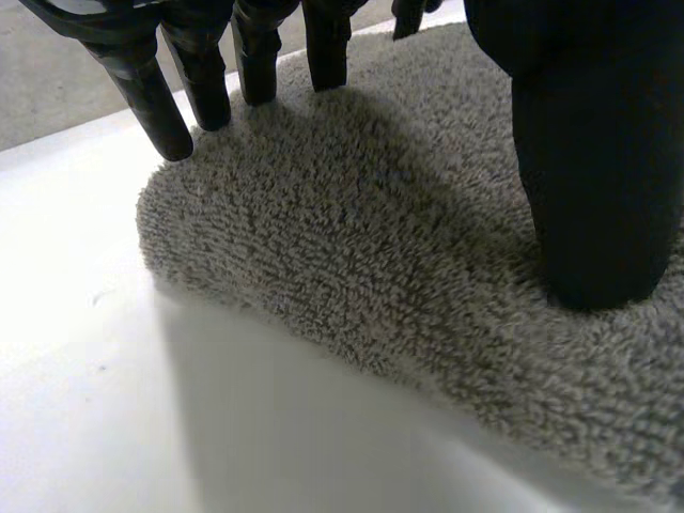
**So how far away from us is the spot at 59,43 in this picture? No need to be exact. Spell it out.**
Fifty-three centimetres.

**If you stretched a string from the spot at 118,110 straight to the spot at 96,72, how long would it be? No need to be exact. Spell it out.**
Five centimetres.

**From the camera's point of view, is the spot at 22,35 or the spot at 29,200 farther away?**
The spot at 22,35.

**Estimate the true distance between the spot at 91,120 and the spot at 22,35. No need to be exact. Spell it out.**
Eleven centimetres.

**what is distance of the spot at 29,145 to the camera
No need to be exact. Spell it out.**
Fifty-three centimetres.

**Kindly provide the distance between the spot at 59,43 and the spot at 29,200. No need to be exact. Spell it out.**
Thirty-two centimetres.

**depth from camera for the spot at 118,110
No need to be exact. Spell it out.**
Fifty-nine centimetres.

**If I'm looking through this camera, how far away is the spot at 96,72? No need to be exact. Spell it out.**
Fifty-six centimetres.

